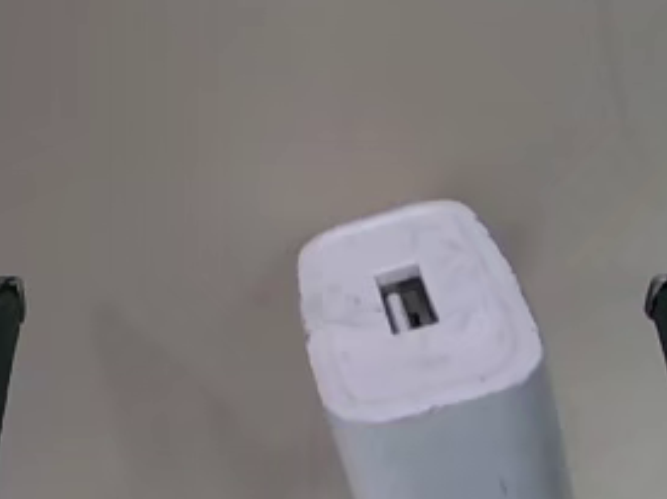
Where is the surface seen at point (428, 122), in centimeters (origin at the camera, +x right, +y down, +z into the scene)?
(1.1, -1.6, 11.8)

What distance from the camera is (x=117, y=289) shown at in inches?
4.82

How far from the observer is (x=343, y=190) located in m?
0.120

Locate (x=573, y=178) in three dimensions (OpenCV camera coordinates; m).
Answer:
(0.030, -0.009, 0.125)

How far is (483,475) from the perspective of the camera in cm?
9.8

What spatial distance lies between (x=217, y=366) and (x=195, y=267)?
0.051 feet

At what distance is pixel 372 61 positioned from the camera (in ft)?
0.374

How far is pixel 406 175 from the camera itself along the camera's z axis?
12.1 cm

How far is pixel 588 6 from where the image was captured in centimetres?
11.5

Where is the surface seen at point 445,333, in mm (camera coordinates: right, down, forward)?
(11, 8, 99)

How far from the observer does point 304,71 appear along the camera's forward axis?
0.113 m

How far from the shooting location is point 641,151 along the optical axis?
0.409 feet

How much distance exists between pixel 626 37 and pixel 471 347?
4.6cm

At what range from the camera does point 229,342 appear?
5.04 inches
